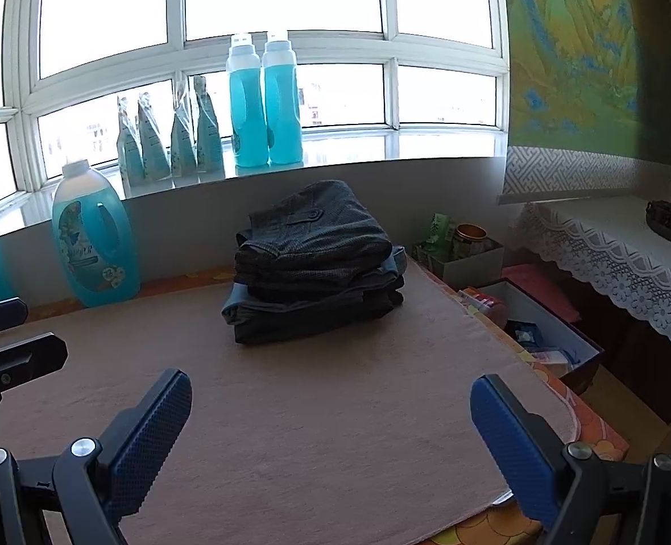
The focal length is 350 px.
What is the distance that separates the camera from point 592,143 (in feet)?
2.777

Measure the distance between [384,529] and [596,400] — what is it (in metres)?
0.620

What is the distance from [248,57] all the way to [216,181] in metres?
0.298

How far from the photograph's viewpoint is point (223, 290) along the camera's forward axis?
61.0 centimetres

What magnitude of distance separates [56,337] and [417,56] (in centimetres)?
167.2

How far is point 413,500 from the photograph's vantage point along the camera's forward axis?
0.256 meters

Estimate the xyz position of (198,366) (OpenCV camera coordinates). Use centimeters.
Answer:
(-18.0, 12.3, 42.6)

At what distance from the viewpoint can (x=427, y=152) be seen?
82.2 cm

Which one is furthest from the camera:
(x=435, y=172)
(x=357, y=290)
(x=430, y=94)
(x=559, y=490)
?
(x=430, y=94)

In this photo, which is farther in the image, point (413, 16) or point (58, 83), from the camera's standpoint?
point (413, 16)

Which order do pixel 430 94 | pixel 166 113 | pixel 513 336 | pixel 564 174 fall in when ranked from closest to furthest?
pixel 513 336 → pixel 564 174 → pixel 166 113 → pixel 430 94

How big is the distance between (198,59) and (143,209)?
2.833 feet

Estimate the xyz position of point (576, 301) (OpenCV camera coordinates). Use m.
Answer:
(0.690, 0.080, 0.831)

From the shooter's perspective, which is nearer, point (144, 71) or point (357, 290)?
point (357, 290)

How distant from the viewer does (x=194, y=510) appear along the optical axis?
242mm

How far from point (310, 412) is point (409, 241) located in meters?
0.551

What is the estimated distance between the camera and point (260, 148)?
0.720 m

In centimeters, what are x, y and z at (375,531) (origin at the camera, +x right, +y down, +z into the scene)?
(3.5, 21.4, 23.1)

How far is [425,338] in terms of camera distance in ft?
1.540

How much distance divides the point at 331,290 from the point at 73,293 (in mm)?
588

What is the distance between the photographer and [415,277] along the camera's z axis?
0.634 metres

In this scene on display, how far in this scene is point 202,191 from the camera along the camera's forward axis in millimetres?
628
